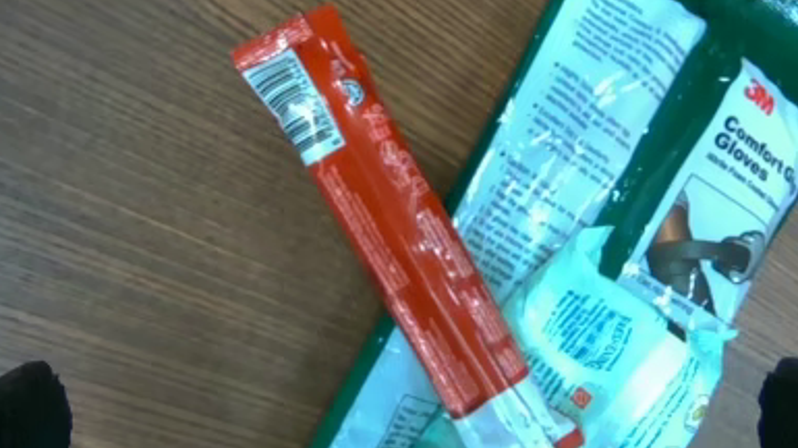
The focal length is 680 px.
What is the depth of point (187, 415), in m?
0.197
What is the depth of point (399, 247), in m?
0.191
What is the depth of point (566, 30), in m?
0.218
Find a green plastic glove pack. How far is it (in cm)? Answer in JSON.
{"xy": [639, 169], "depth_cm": 23.0}
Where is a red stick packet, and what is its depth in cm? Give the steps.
Pixel: (303, 69)
Edges: (376, 281), (455, 235)
Size in the image = √((455 - 376)² + (281 - 235)²) = 91 px
Actual size ≈ 2.6 cm
Distance from the camera = focal length × actual size / size in the image = 680 × 2.6 / 91 = 19.4 cm
